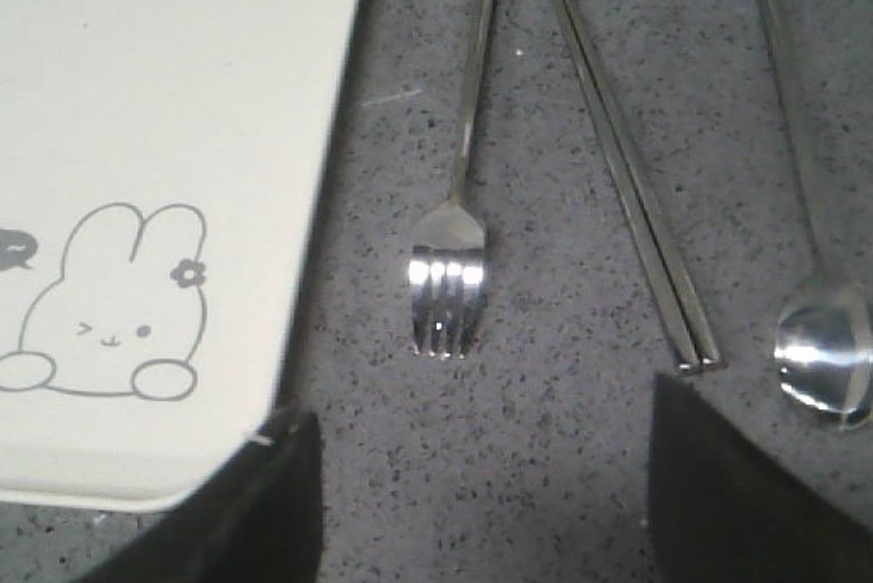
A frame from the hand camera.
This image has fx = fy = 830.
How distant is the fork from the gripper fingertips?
It's 16.5 cm.
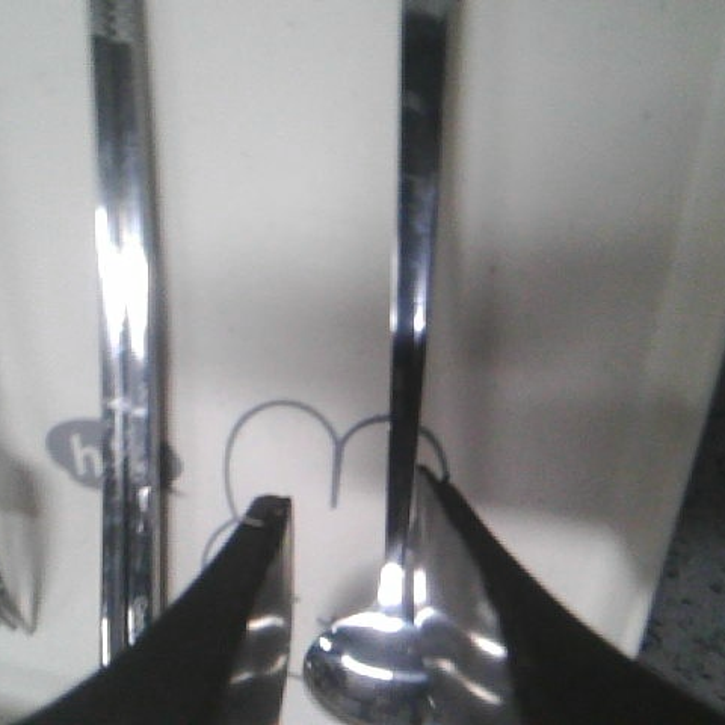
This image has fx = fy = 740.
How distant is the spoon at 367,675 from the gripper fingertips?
It's 6.2 cm.
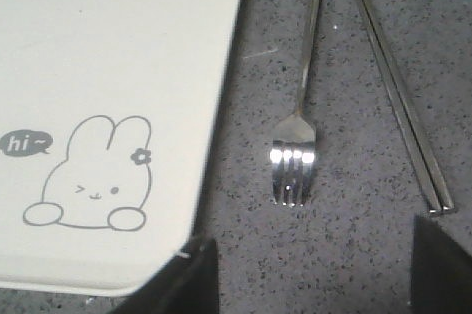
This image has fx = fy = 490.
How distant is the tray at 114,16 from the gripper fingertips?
It's 28.5 cm.
